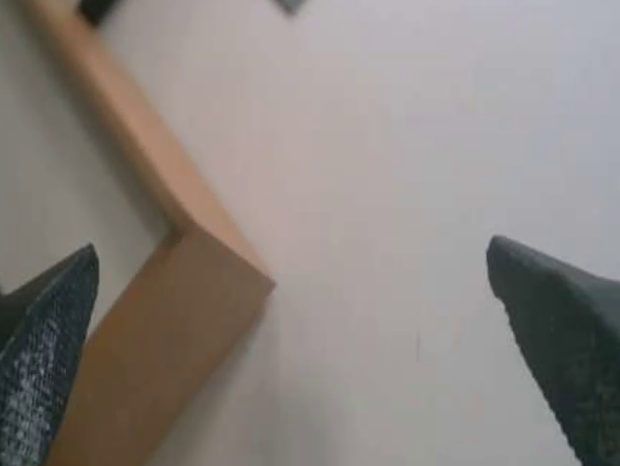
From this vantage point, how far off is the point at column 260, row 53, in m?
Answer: Somewhere near 0.746 metres.
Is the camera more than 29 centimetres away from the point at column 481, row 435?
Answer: Yes
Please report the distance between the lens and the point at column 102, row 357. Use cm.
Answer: 39.0 centimetres from the camera.
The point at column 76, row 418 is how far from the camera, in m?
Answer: The camera is 0.418 metres from the point at column 76, row 418.
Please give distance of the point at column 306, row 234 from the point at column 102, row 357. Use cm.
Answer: About 36.1 centimetres, straight-line.
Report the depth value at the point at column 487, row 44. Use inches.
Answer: Roughly 27.8 inches.
